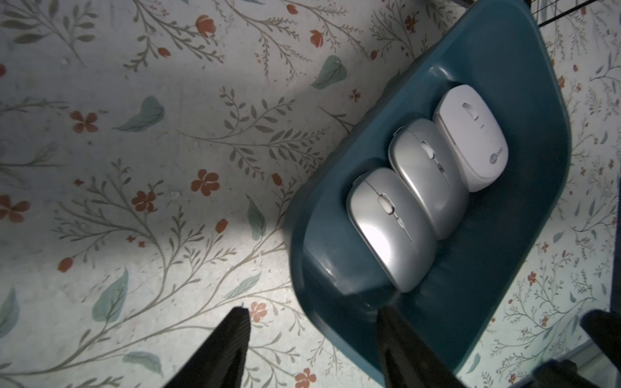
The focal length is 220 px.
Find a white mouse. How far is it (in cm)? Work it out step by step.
Pixel: (464, 119)
Edge pixels: (449, 90), (495, 180)
Span in the image = sqrt((495 - 449)^2 + (180 - 90)^2) = 101 px
Real span ≈ 8.8 cm
Distance = focal length * real span / span in the image = 220 * 8.8 / 101 = 19.2 cm
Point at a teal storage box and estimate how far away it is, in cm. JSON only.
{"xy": [490, 54], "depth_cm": 18.4}
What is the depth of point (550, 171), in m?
0.184
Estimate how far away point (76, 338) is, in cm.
12.5
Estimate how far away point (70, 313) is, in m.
0.124
